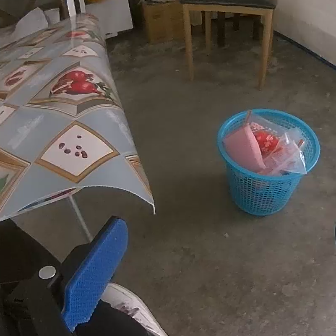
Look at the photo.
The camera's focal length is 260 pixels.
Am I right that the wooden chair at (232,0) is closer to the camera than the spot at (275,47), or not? Yep
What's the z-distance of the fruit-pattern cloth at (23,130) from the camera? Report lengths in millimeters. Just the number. 283
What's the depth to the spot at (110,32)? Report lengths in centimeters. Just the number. 173.2
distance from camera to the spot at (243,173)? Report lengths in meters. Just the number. 0.529
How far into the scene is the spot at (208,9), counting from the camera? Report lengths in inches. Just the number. 36.1
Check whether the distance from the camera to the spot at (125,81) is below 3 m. Yep
